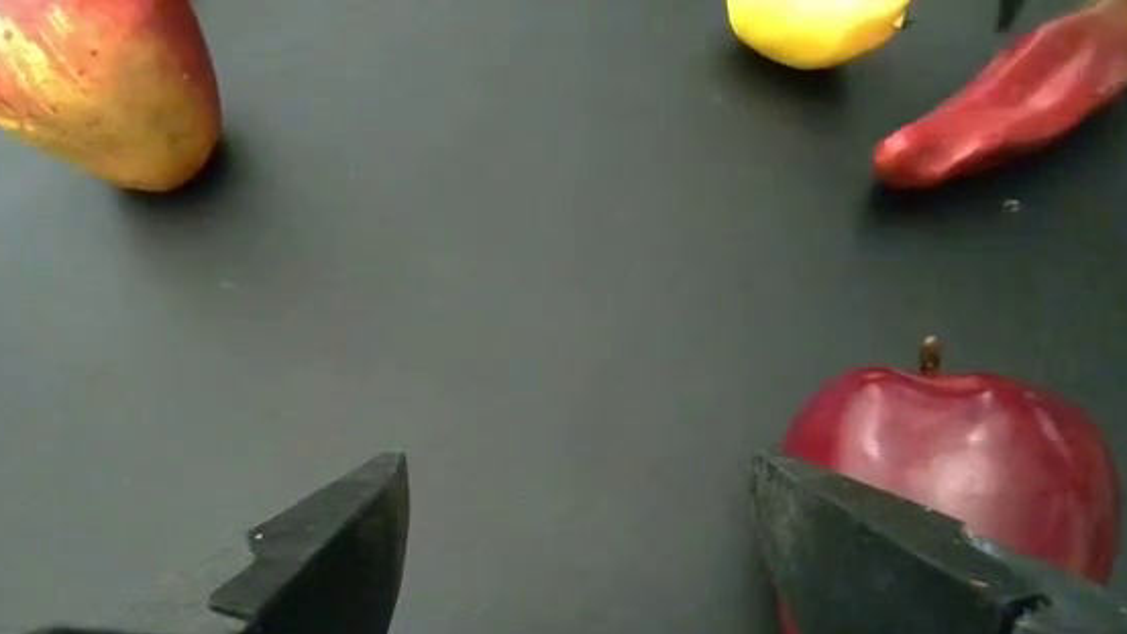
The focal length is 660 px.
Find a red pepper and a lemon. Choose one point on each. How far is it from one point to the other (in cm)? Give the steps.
Red pepper: at (1083, 58), depth ≈ 22.3 cm
Lemon: at (810, 33), depth ≈ 24.1 cm
Offset in the image plane ≈ 8.7 cm
Depth offset = 24.1 - 22.3 = 1.8 cm
Total distance = √(offset in the image plane² + depth offset²) = √(8.7² + 1.8²) = 8.9 cm
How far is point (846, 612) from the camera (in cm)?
8.2
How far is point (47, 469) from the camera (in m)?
0.209
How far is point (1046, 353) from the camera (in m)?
0.212
